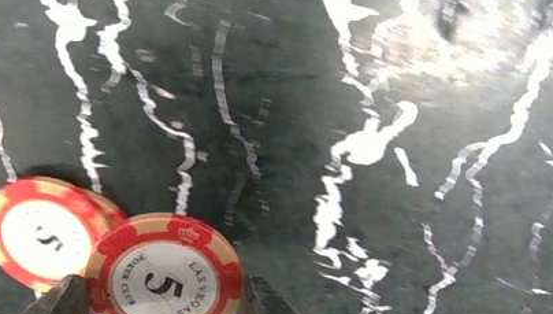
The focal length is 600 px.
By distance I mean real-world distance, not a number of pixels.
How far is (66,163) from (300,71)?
6.9 cm

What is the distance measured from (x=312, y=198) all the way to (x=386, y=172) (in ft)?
0.067

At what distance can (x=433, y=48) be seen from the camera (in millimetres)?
147

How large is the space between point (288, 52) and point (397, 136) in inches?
1.38

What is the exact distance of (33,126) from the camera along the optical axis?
0.157 m

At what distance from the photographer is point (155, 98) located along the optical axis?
0.503 feet

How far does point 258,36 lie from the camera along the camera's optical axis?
5.77 inches

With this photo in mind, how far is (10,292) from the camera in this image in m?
0.183

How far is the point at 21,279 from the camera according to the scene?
0.172 metres

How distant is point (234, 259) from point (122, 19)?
6.4 cm

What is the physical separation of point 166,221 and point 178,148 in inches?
1.13

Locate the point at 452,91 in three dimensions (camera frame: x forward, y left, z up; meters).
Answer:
(0.152, -0.041, 0.015)

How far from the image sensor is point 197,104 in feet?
0.505

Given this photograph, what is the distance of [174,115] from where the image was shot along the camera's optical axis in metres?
0.155

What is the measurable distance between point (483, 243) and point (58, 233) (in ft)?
0.393

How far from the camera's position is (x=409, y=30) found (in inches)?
5.73

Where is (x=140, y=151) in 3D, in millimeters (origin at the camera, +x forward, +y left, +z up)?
(160, 37, 1)

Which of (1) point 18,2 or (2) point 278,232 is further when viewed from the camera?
(2) point 278,232

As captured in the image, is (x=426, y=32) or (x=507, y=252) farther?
(x=507, y=252)

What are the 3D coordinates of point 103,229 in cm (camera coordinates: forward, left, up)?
(16.5, 5.0, -2.1)

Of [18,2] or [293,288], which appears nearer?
[18,2]
